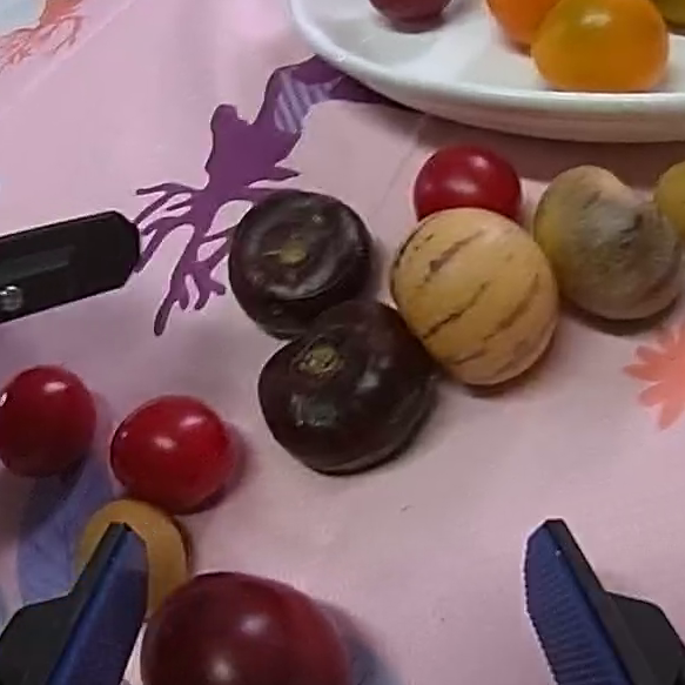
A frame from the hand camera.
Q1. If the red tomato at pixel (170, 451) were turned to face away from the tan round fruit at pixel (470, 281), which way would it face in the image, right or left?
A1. left

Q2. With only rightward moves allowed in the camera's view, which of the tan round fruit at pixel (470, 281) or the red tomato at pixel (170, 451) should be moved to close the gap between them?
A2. the red tomato

